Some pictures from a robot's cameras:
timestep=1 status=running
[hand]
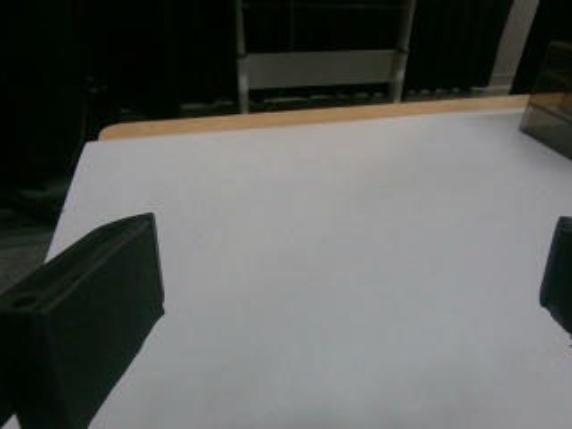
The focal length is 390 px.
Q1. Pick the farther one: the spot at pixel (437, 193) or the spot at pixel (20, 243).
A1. spot at pixel (20, 243)

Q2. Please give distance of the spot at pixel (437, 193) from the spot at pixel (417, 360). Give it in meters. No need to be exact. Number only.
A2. 0.2

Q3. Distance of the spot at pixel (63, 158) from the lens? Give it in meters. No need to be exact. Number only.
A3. 1.3

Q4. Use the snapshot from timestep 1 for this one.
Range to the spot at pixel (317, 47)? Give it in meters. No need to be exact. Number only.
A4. 2.0

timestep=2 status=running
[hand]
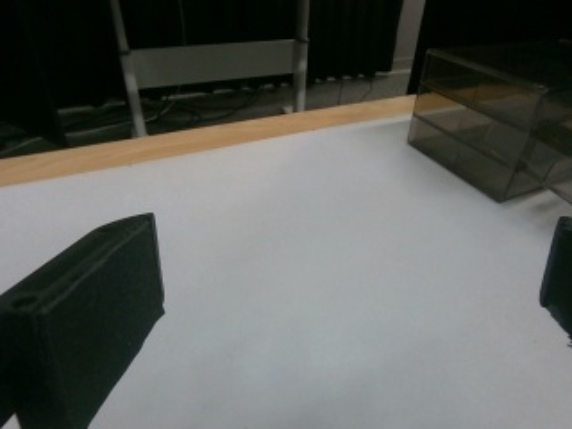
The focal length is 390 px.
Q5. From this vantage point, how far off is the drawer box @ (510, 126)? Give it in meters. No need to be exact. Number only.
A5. 0.3

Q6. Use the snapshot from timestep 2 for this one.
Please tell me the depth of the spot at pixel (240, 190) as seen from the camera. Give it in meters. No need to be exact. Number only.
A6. 0.3

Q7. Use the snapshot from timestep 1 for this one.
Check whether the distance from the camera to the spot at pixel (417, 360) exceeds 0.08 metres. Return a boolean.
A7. true

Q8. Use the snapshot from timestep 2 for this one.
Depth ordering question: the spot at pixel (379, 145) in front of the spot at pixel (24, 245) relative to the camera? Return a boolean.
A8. false

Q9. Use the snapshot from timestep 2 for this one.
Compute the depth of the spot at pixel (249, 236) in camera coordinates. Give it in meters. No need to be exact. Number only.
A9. 0.3

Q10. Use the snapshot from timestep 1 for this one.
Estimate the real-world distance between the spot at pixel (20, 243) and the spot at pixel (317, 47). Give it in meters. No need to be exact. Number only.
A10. 1.6

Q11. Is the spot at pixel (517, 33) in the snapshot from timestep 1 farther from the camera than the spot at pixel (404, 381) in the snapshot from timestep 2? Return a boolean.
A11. true

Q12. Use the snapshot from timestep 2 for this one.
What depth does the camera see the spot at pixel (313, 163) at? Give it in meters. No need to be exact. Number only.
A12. 0.4

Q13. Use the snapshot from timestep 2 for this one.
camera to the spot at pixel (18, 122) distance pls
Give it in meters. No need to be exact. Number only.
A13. 1.6

